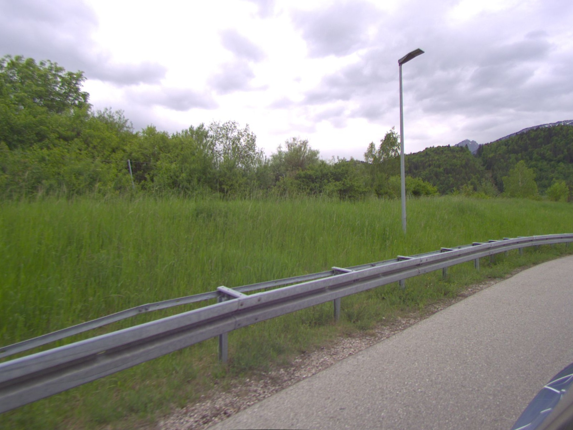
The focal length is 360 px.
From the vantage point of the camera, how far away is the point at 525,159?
6626cm

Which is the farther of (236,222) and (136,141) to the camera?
(136,141)

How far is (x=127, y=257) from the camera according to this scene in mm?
5110

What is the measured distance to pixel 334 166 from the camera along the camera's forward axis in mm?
20691

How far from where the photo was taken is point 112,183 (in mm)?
12163

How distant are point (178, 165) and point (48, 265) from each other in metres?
9.85

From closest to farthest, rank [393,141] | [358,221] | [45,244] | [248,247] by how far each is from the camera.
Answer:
[45,244]
[248,247]
[358,221]
[393,141]

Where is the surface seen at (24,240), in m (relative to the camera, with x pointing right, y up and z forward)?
(-3.82, -0.36, 5.00)

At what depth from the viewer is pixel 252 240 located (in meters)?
7.74

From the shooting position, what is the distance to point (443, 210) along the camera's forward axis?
1705 centimetres

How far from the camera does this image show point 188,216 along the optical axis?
7768 millimetres

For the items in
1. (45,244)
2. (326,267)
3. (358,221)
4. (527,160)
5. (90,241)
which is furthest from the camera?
(527,160)

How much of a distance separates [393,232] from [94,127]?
1334 centimetres

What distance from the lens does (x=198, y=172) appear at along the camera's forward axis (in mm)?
13517

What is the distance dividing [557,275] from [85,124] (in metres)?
17.3

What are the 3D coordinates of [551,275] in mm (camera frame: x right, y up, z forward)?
(6129, -1350, 8553)

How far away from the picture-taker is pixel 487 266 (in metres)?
10.0

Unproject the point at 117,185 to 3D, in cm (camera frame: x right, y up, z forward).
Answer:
(-568, 95, 1167)

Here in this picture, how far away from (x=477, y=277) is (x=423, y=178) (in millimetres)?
25933

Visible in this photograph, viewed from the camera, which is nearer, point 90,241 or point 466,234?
point 90,241

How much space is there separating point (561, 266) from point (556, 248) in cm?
337

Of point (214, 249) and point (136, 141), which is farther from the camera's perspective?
point (136, 141)

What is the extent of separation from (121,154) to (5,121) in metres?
4.16
